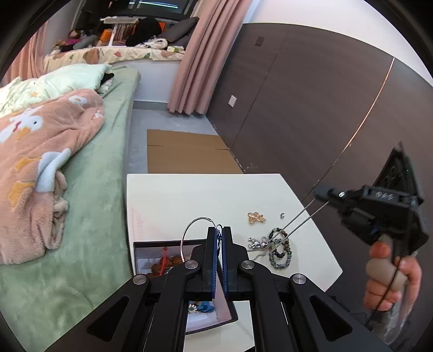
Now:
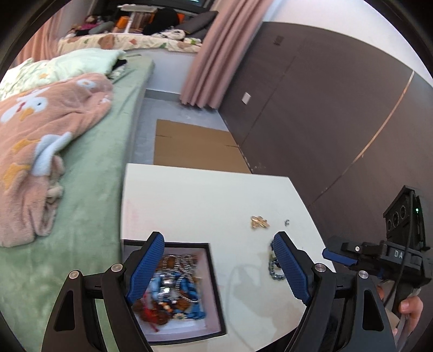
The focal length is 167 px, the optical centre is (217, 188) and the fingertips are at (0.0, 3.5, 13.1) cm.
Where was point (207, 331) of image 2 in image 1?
[220, 321]
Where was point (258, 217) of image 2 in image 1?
[254, 213]
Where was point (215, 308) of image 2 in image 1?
[225, 299]
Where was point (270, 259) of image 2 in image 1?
[270, 250]
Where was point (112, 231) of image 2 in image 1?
[120, 239]
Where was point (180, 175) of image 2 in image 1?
[176, 180]
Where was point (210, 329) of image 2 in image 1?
[222, 319]
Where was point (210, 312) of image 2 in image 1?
[220, 303]
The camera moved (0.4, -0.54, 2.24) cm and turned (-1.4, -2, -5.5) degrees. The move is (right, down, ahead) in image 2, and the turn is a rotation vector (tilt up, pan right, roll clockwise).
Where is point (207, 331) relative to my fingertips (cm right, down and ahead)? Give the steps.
In image 1: (220, 321)
Lens distortion: too large to triangulate
Estimated depth ≈ 15.8 cm
Right of the camera ≈ -1.4 cm
Down from the camera ≈ 18.8 cm
From the fingertips = (right, down, depth) − fingertips = (-1.4, 18.8, 15.8) − (0.0, 3.5, 13.1) = (-1.4, 15.3, 2.7) cm
Between the fingers? no
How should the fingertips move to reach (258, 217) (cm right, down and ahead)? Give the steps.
In image 1: (254, 213)
Lens distortion: small
Without the rotation = (254, 213) rotated by (1.4, 2, 5.5) degrees = (258, 213)
Shift in y = 213 − 217 = -4 px, too small to triangulate
Estimated depth ≈ 33.5 cm
Right of the camera ≈ 8.4 cm
Down from the camera ≈ 6.0 cm
From the fingertips = (right, down, depth) − fingertips = (8.4, 6.0, 33.5) − (0.0, 3.5, 13.1) = (8.4, 2.5, 20.4) cm
Between the fingers? no
